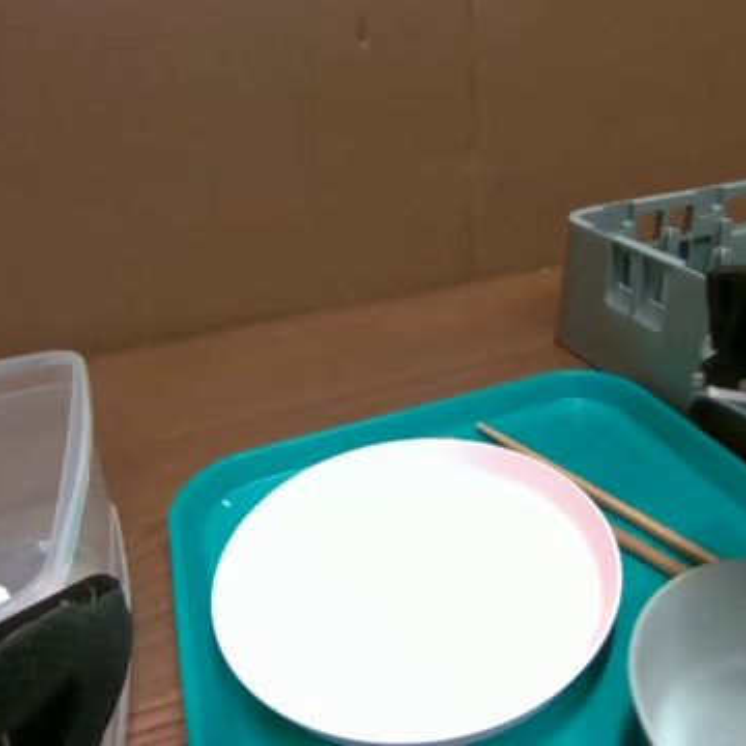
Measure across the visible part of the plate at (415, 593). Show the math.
Actual size ~ 17.9 cm
Opposite edges: (212, 591), (618, 591)
Size in pixels = 618 - 212 = 406 px
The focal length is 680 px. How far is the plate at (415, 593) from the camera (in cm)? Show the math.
Depth = focal length * actual size / size in pixels = 680 * 17.9 / 406 = 30.0 cm
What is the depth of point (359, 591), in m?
0.32
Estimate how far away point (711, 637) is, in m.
0.27
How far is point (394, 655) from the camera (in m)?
0.28
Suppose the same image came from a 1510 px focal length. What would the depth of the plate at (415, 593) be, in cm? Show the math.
Depth = focal length * actual size / size in pixels = 1510 * 17.9 / 406 = 66.6 cm
